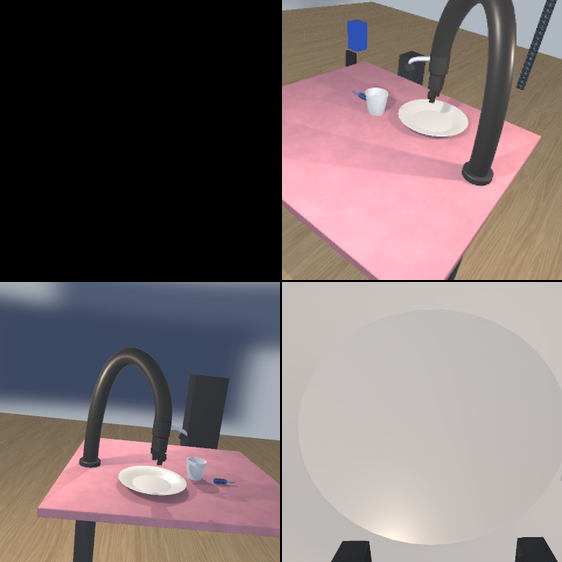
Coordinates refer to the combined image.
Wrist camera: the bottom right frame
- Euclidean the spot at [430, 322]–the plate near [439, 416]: 49 millimeters
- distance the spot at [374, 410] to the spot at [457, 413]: 43 millimeters
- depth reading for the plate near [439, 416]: 186 millimeters
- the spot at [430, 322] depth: 164 millimeters
